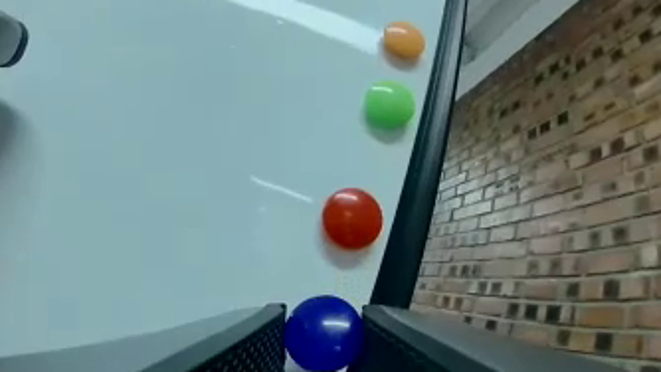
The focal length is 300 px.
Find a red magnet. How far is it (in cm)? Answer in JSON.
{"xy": [355, 220], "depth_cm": 13.7}
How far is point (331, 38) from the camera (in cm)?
18.3
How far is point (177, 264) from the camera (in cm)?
12.2
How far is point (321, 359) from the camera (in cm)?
9.8
